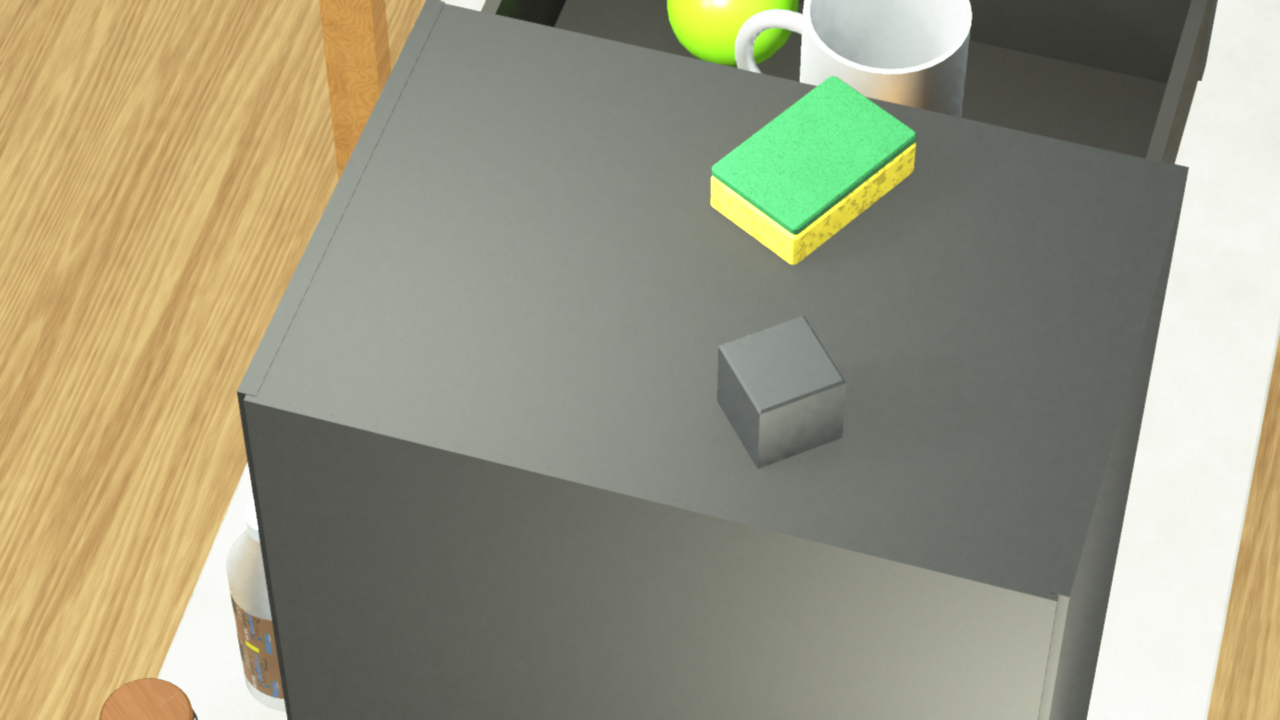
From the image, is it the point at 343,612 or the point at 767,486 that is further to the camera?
the point at 343,612

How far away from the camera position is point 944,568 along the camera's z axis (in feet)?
5.001

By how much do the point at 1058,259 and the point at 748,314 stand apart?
15.3 centimetres

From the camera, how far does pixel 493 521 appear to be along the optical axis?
5.247ft

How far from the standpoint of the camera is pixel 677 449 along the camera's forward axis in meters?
1.566

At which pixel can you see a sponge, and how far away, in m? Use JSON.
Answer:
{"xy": [813, 169], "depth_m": 1.635}

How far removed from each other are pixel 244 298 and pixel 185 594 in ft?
1.239

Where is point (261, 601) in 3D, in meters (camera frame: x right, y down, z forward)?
(-0.228, 0.146, 2.058)

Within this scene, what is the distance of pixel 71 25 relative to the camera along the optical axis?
12.569ft

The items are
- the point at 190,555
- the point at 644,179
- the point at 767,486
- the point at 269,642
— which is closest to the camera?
the point at 767,486

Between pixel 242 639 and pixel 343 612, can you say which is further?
pixel 242 639

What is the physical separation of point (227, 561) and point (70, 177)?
66.36 inches

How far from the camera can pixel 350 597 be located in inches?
66.49

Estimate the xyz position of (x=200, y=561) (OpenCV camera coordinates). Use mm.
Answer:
(-434, 199, 3373)

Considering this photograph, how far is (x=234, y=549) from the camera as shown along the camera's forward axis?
2.069 metres

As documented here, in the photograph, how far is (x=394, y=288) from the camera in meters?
1.627

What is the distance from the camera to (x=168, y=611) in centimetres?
333.5

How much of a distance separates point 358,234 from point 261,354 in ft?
0.280
